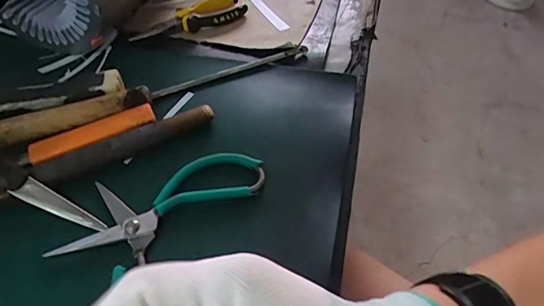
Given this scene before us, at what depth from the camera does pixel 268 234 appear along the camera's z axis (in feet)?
1.220

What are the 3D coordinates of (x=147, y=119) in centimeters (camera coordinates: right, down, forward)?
(-12.2, -3.3, 42.9)

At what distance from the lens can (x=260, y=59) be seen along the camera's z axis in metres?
0.506

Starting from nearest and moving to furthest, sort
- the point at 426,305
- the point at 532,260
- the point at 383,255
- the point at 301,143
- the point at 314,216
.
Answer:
the point at 426,305, the point at 532,260, the point at 314,216, the point at 301,143, the point at 383,255

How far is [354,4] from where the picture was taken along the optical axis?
2.072 ft

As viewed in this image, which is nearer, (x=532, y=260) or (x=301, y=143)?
(x=532, y=260)

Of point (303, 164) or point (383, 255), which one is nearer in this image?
point (303, 164)

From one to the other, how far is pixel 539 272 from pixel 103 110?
396 millimetres

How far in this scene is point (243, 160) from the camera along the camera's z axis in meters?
0.402

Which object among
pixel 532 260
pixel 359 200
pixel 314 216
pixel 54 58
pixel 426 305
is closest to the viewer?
pixel 426 305

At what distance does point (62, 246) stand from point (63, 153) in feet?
0.323

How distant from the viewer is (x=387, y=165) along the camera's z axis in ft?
5.296

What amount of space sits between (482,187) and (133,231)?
1.315 m

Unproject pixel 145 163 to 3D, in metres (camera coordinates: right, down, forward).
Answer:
(-0.120, 0.010, 0.413)

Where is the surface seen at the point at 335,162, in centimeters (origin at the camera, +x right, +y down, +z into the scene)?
(6.2, 0.9, 41.7)

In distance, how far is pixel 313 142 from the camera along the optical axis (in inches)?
17.03

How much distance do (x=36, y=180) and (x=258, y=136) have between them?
7.97 inches

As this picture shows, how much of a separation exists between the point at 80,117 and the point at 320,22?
13.03 inches

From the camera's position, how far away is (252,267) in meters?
0.191

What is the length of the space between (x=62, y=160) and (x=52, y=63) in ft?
0.653

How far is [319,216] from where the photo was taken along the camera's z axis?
381 millimetres

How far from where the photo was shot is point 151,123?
42.3 centimetres

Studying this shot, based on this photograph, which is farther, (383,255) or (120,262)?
(383,255)
